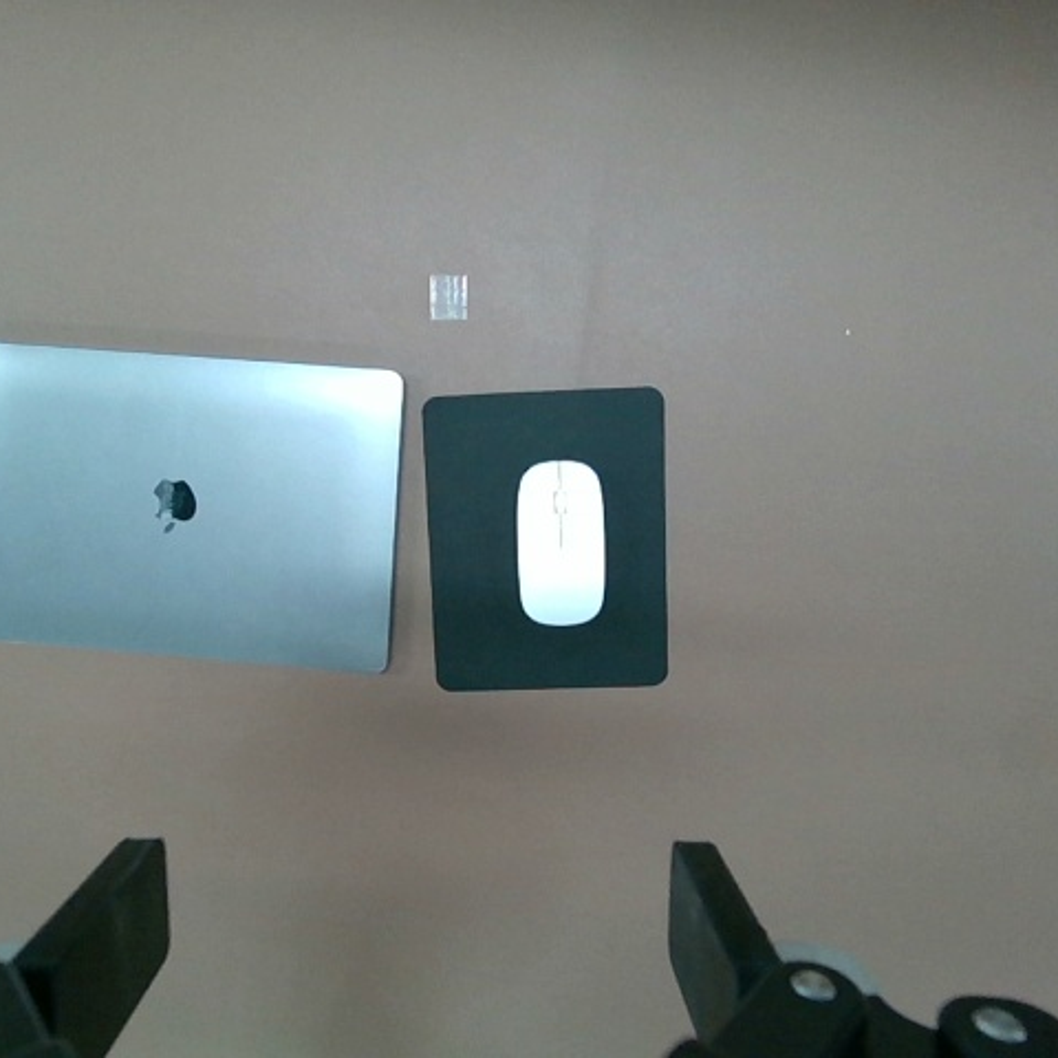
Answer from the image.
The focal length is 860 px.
If every pixel's x is replaced by image width minus x, does the white mouse @ [558, 494] then sit to the left or right of the silver laptop @ [170, 505]?
A. right B. left
-> B. left
Which edge of the image, right or left, should be trimmed inward to remove the white mouse @ [558, 494] while keeping the silver laptop @ [170, 505]?
A. right B. left
-> A. right
Which would you need a bigger bag to carry, the silver laptop @ [170, 505] or the white mouse @ [558, 494]?
A. the white mouse B. the silver laptop
-> B. the silver laptop
If a slot were just wide enough for the white mouse @ [558, 494] to pass through, could the silver laptop @ [170, 505] pass through it too?
A. no B. yes
-> A. no
